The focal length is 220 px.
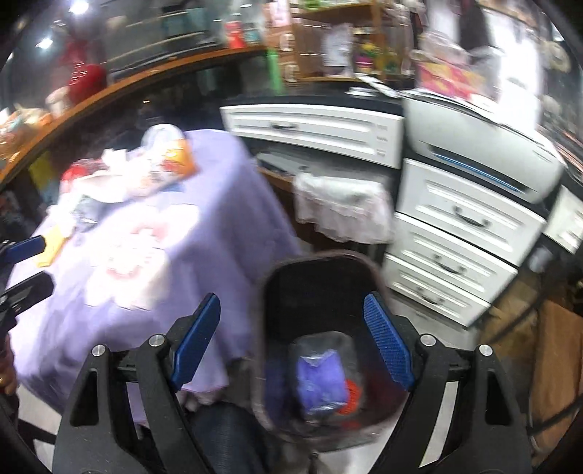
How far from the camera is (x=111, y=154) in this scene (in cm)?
32.3

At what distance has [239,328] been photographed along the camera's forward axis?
0.914 ft

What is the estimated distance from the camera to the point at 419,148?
45.7cm

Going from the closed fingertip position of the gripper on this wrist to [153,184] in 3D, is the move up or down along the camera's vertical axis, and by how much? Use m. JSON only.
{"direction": "up", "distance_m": 0.113}

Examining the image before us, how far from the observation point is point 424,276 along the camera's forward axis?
2.169 ft

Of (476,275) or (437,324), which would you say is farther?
(437,324)

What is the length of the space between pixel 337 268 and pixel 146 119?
8.474 feet

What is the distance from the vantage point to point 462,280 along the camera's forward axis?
551 millimetres

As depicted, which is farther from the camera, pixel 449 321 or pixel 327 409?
pixel 449 321

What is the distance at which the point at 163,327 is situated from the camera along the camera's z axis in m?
0.174

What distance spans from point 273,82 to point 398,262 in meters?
0.866

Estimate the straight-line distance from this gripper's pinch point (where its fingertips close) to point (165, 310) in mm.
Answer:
135

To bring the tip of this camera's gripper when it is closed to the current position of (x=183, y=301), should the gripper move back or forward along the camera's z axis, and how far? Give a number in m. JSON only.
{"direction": "forward", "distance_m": 0.071}

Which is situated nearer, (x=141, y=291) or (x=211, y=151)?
(x=141, y=291)

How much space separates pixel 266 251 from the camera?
0.423m

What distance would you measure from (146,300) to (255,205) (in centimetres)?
23.1

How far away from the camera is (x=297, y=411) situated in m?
0.381

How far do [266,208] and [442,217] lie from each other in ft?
1.564

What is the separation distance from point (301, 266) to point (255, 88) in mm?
1347

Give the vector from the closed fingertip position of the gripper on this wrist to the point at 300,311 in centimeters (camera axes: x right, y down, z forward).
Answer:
(1.8, 12.8, 34.0)

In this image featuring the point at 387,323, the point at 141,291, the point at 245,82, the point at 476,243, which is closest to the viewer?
the point at 387,323

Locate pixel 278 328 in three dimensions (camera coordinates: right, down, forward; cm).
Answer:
(-3.0, 20.4, 46.4)

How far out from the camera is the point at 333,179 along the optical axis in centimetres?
72.8

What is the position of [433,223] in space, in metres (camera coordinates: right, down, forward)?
(0.405, -0.034, 0.549)

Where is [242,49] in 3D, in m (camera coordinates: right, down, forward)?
(-0.239, -0.908, 0.792)

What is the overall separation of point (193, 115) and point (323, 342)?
1.721 meters

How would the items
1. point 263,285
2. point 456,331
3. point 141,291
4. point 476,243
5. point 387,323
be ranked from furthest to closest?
1. point 456,331
2. point 476,243
3. point 263,285
4. point 141,291
5. point 387,323
